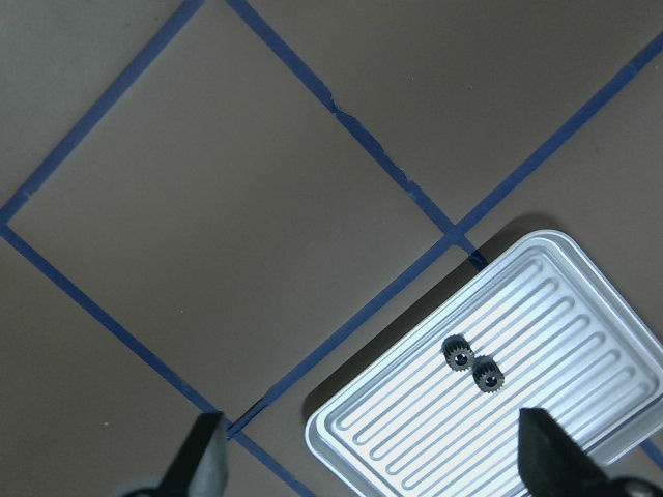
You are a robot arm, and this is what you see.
The lateral offset of the tray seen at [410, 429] from the gripper fingertips is 5.0cm right.
The lateral offset of the small black gear seen at [459, 354] from the gripper fingertips is 8.3cm right.
In the gripper's forward direction, the gap from the tips to the small black gear seen at [459, 354] measures 20.2cm.
Relative to where the jaws point in the wrist view, the tray is 11.5cm down.
The approach depth from the fingertips to the tray is about 22.3cm.
